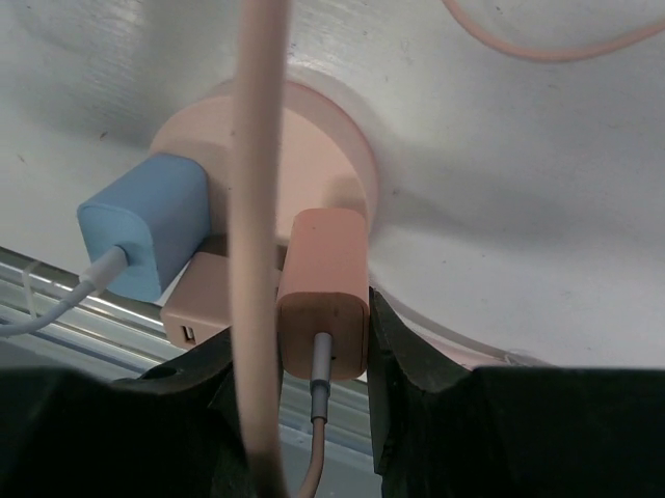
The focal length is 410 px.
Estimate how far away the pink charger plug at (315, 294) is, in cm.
11.3
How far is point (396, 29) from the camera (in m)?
0.15
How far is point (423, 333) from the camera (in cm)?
23.4
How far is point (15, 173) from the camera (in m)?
0.23
